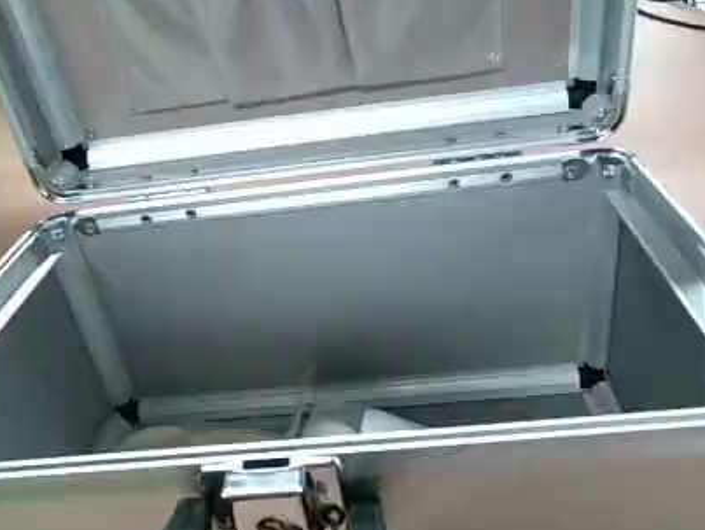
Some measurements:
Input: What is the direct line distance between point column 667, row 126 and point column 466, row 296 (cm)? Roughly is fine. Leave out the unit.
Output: 39
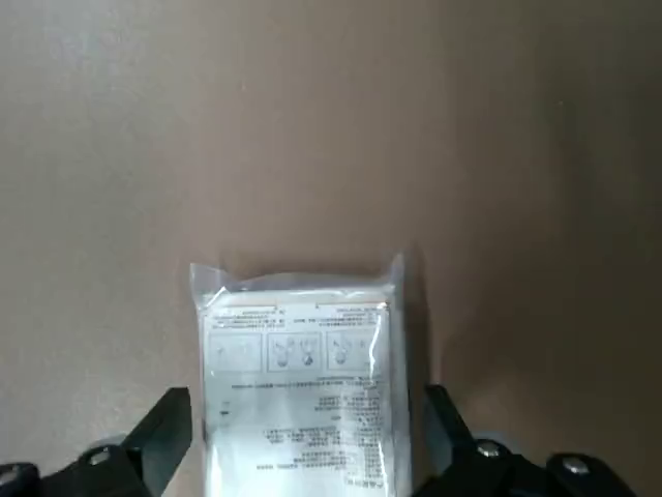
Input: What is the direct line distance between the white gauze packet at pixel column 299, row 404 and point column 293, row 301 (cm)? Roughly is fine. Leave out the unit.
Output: 4
